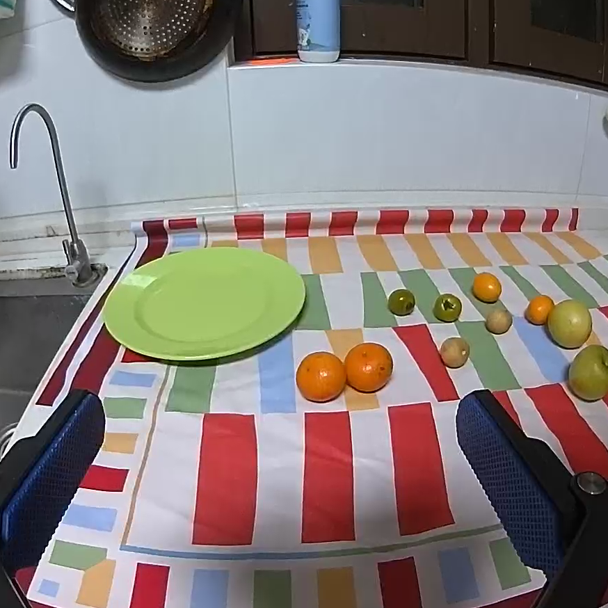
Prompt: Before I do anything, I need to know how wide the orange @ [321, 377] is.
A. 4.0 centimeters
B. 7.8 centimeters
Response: A. 4.0 centimeters

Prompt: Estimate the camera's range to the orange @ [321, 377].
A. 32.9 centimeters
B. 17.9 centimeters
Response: A. 32.9 centimeters

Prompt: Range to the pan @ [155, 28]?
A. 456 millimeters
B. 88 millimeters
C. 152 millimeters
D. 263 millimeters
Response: A. 456 millimeters

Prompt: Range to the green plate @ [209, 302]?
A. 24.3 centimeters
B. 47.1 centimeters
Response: B. 47.1 centimeters

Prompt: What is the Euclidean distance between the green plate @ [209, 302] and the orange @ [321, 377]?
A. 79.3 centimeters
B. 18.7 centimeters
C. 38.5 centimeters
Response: B. 18.7 centimeters

